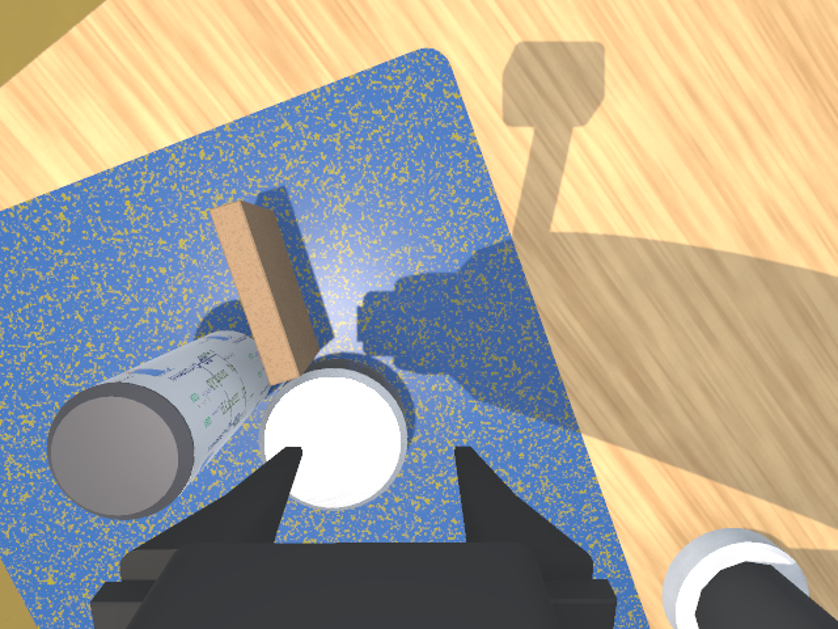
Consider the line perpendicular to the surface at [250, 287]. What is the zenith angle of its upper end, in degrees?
0°.
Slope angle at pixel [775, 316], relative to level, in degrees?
0°.
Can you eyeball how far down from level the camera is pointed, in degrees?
83°.
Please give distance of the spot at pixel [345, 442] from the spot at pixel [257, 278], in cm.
10.7 centimeters.
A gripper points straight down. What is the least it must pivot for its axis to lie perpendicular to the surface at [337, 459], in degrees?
0°.
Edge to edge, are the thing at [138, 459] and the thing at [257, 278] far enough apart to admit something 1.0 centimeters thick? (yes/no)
Yes.
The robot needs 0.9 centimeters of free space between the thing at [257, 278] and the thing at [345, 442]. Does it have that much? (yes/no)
No.
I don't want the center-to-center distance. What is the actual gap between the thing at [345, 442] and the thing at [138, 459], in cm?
0.5 centimeters.
